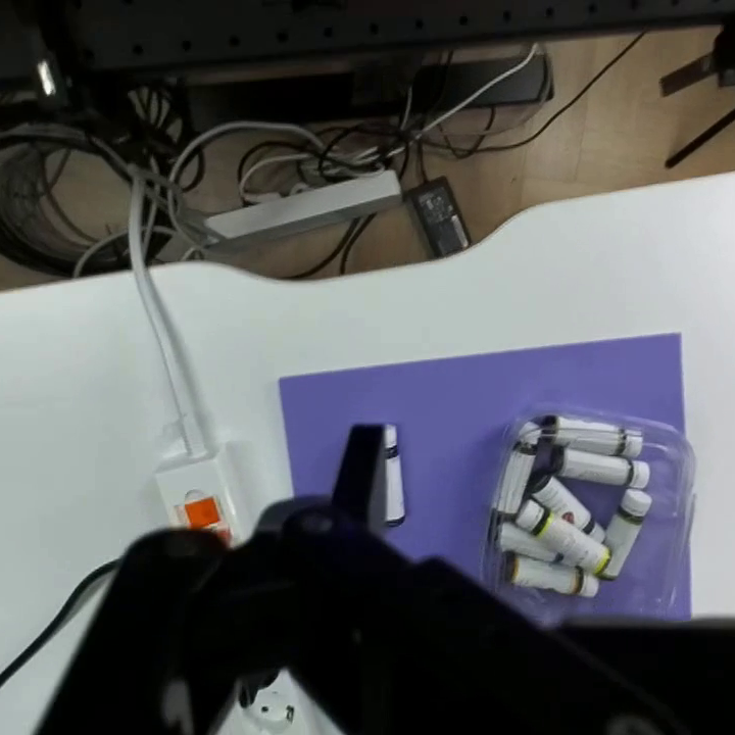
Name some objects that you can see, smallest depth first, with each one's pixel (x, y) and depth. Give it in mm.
white power strip: [198, 494], 538 mm
small white bottle: [578, 549], 583 mm
small white bottle: [516, 476], 585 mm
small white bottle: [546, 490], 589 mm
small white bottle: [568, 462], 590 mm
small white bottle: [603, 438], 590 mm
purple mat: [452, 417], 593 mm
small white bottle: [510, 538], 593 mm
small white bottle: [623, 531], 601 mm
small white bottle: [521, 571], 602 mm
clear plastic container: [591, 511], 618 mm
white power strip: [249, 227], 1210 mm
black power adapter: [437, 216], 1277 mm

